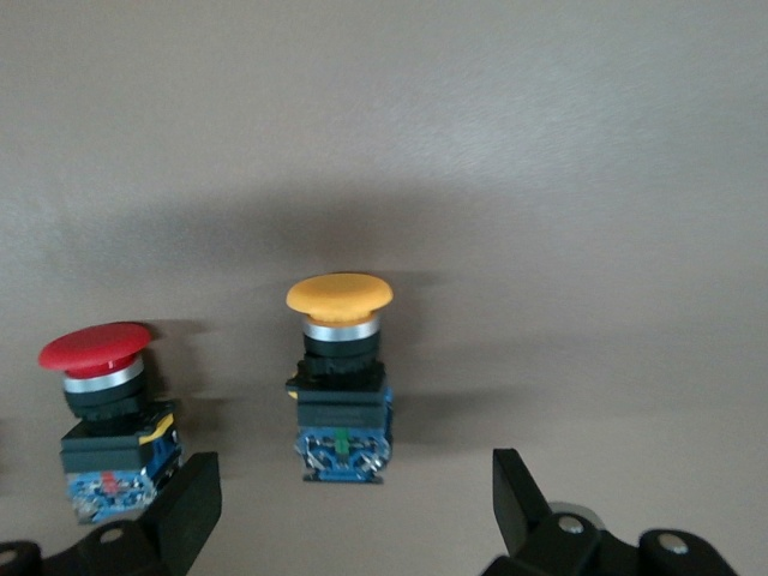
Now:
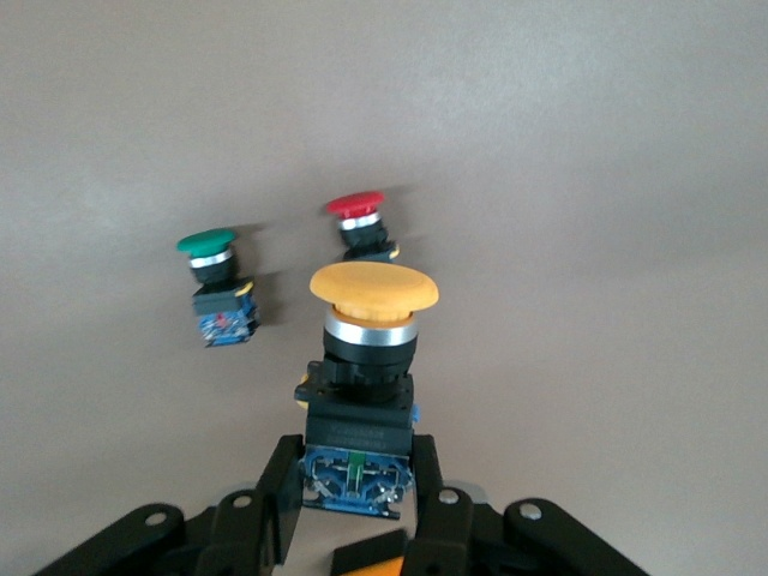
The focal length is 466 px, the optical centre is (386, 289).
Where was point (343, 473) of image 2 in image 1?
moved
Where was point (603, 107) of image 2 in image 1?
[519, 248]
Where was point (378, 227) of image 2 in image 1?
[131, 390]
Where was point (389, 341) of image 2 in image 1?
moved
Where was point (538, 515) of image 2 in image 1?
on the gripper
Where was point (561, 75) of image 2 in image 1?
[454, 188]
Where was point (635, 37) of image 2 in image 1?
[578, 148]
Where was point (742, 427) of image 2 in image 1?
out of view
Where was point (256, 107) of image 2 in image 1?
out of view
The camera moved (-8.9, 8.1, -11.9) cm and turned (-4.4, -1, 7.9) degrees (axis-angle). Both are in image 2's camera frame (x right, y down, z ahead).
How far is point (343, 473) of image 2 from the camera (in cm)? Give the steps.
Same point in image 1: it moved, so can't triangulate
Estimated depth: about 14.7 cm
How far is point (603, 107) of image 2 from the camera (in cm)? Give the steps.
Same point in image 1: (519, 248)
Lens distortion: small
Without the rotation = (519, 248) rotated by (4.4, 1, -7.9) degrees = (520, 193)
Parallax in y = 193 - 107 = 86 px
Pixels from centre = 193 - 289 = -96 px
Depth = (focal length * move down - pixels from centre * move ahead) / parallax = (466 * 8.1 - (-96) * (-11.9)) / 86 = (3774.6 - 1142.4) / 86 = 2632.2 / 86 = 30.6 cm
